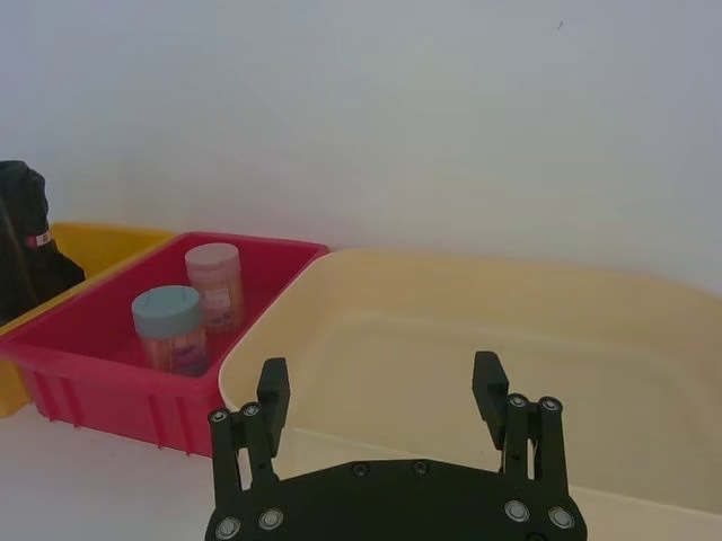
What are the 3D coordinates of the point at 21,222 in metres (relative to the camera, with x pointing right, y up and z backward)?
(-0.327, 0.046, -0.421)

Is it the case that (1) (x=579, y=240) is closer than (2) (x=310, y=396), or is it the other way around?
(2) (x=310, y=396)

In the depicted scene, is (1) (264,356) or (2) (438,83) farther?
(2) (438,83)

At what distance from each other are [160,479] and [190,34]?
15.55 inches

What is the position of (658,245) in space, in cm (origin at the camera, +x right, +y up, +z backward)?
(26.1, 2.3, -38.8)

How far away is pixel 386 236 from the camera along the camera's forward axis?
46.1 centimetres

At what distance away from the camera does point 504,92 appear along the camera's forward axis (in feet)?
1.196

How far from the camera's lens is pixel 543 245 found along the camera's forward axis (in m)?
0.413

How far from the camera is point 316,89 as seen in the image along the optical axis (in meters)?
0.412

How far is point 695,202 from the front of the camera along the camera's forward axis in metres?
0.367

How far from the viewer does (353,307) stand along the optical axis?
0.464 meters

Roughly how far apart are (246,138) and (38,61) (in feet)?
0.854

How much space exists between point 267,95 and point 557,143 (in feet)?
0.889

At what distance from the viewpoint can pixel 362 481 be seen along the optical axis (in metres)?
0.108

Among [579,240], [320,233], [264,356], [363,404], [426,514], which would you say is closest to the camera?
[426,514]

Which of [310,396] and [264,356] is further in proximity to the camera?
[310,396]

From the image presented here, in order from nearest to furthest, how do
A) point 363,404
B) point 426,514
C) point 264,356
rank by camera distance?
point 426,514
point 264,356
point 363,404

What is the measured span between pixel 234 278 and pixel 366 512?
35.1cm

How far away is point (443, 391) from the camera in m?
0.370

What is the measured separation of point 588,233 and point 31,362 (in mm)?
450

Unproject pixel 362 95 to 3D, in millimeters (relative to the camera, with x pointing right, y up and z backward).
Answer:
(0, 159, -399)

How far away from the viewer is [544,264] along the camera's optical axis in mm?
395

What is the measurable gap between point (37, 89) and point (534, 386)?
615mm
